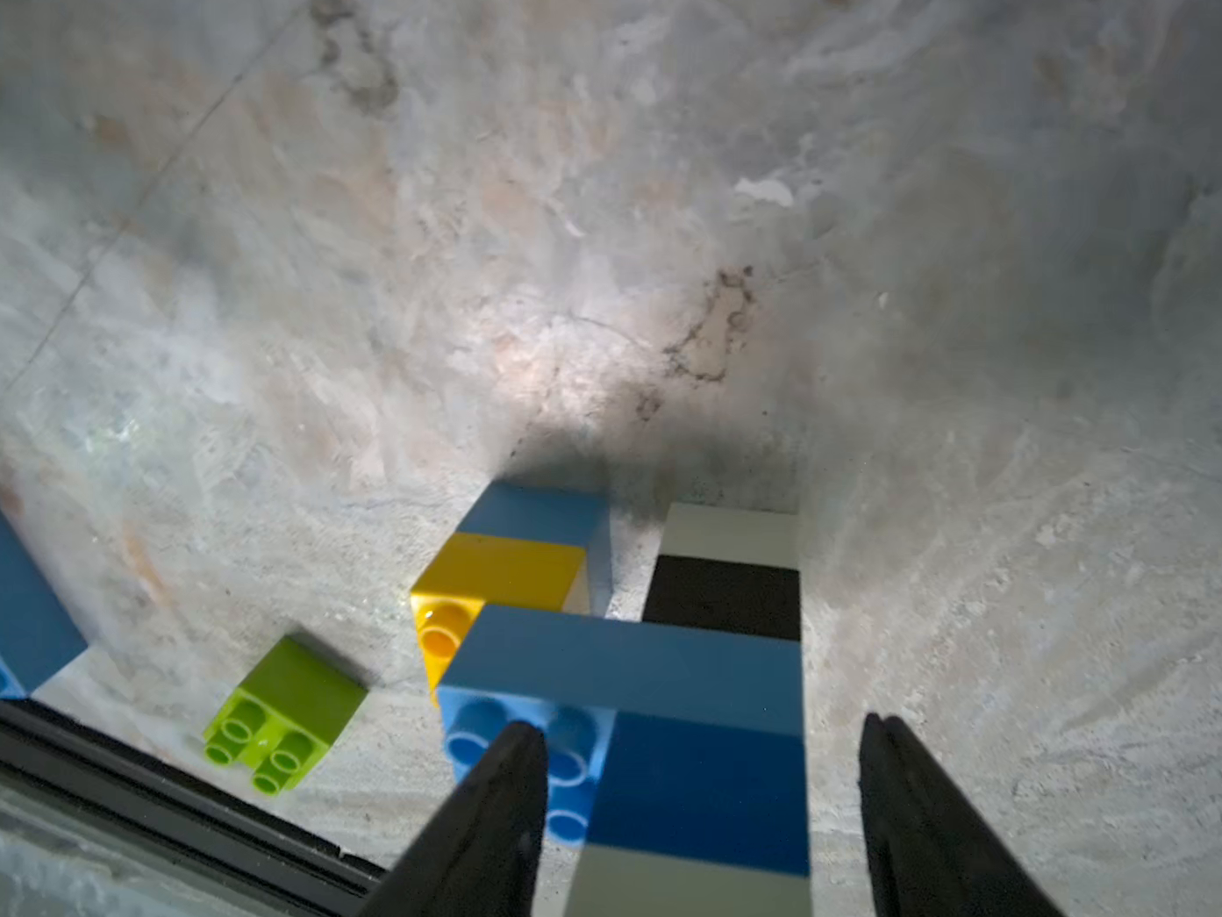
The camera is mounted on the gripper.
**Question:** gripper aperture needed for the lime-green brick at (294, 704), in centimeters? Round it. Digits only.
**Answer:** 3

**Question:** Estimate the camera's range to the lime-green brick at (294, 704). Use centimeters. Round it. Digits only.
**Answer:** 18

